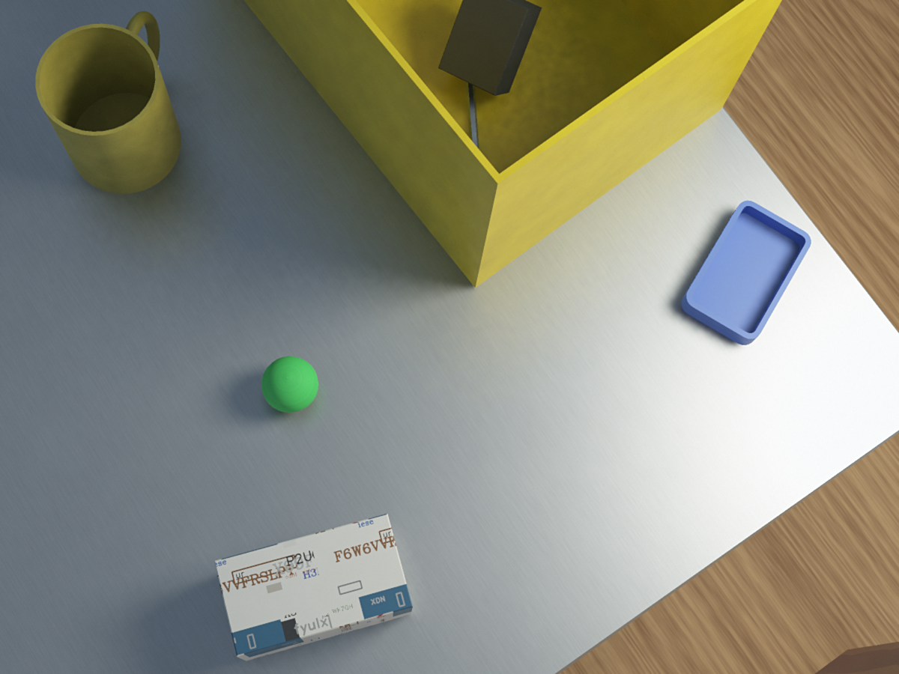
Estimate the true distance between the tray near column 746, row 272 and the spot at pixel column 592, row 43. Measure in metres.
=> 0.233 meters
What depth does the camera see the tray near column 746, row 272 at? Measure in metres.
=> 1.103 meters
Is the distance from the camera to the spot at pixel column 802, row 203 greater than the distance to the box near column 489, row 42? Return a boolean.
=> True
